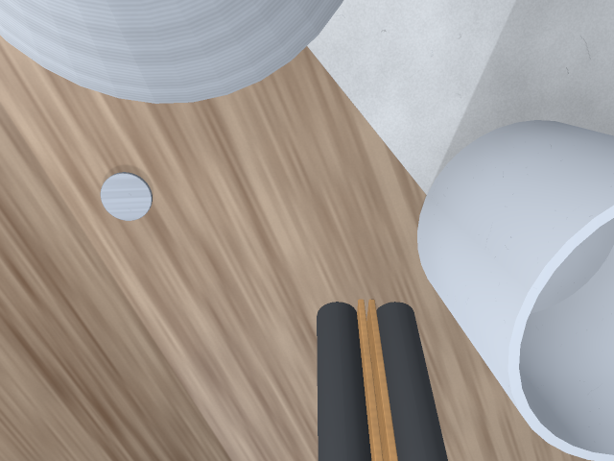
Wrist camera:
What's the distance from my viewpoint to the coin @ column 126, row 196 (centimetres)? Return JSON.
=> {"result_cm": 18.4}
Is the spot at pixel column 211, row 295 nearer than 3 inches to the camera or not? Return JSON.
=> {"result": false}
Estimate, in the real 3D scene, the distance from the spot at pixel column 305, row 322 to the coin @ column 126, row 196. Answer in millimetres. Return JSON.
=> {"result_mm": 93}
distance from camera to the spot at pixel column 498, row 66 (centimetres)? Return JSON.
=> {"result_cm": 17.7}
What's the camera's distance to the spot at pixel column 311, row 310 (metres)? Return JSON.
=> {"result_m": 0.210}
